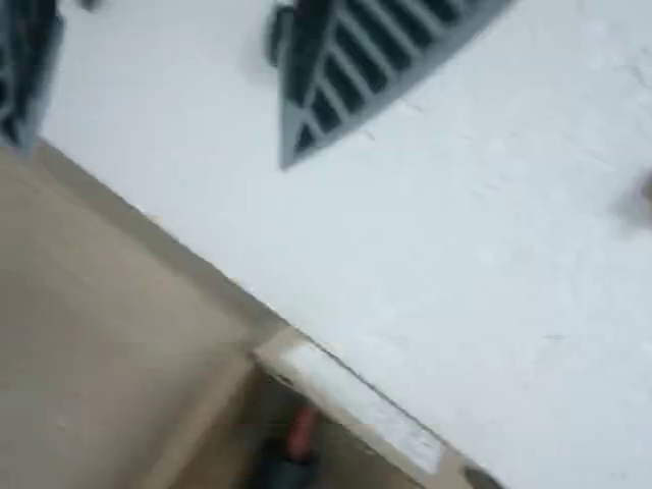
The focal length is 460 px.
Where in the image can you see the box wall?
(346, 391)

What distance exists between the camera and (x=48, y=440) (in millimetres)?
240

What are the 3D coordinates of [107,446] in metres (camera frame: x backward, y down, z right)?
(-0.243, 0.106, -0.121)

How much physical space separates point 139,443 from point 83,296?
0.278ft

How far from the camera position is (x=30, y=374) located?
0.244 metres

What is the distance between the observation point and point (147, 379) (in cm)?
25.1

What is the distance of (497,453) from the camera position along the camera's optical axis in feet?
0.880

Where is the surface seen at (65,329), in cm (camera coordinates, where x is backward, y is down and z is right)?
(-25.0, 4.6, -14.7)

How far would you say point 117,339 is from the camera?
25.2 cm

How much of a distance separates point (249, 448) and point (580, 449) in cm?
19.4

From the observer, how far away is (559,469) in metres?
0.270

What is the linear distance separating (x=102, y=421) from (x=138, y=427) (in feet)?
0.062

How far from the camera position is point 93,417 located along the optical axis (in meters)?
0.245

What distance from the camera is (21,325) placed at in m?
0.248
